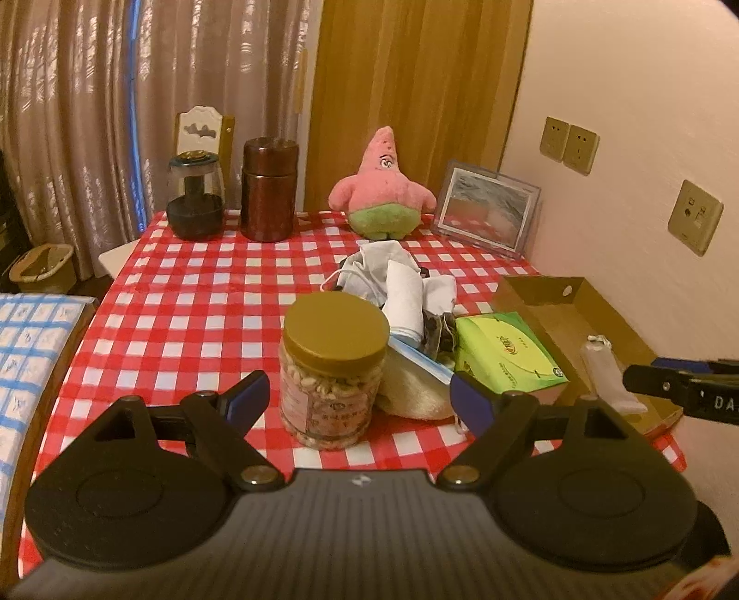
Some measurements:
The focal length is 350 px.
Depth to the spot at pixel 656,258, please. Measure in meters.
That's 0.407 meters.
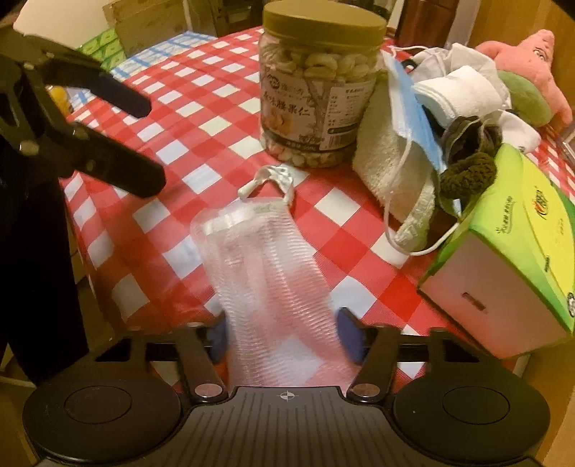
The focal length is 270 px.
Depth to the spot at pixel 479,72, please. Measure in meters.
That's 0.190 meters.
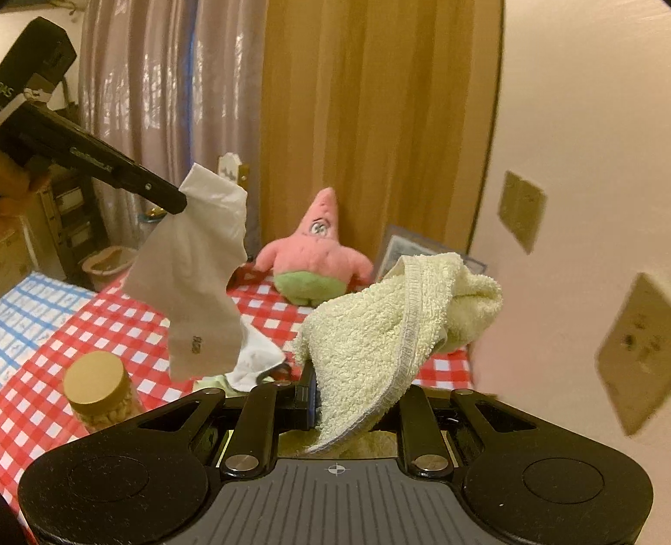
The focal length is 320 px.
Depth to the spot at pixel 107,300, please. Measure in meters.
That's 0.635 meters.
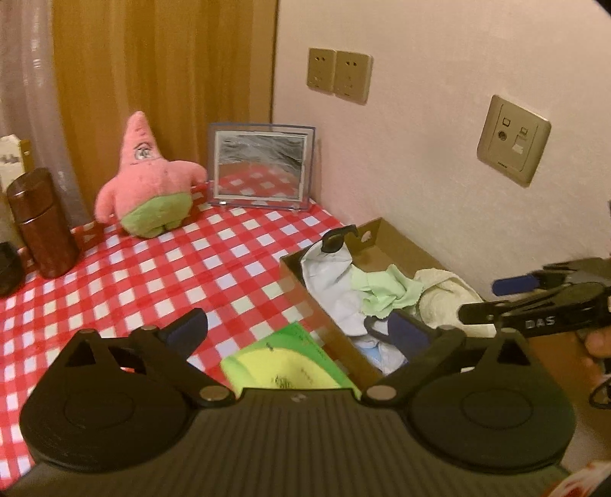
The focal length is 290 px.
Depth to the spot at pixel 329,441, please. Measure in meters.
That's 0.044 meters.
